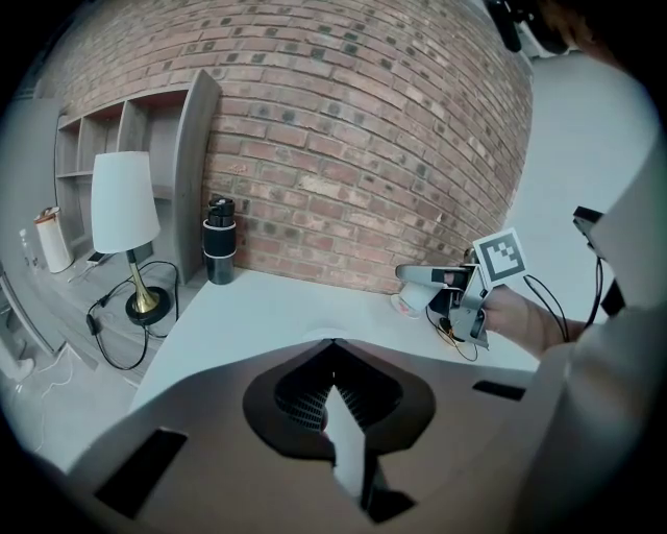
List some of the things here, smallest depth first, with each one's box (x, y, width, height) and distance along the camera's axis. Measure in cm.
- white cylindrical container: [390, 283, 52, 36]; 23.8 cm
- black water bottle: [203, 197, 33, 88]; 35.1 cm

